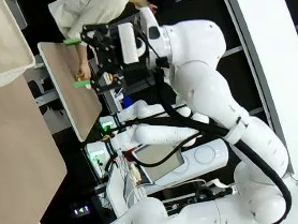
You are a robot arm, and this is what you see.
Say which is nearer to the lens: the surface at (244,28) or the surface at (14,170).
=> The surface at (14,170)
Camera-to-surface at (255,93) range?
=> Roughly 14.7 feet
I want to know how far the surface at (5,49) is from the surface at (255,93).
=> Roughly 12.9 feet
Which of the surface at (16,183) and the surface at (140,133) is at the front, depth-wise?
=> The surface at (16,183)
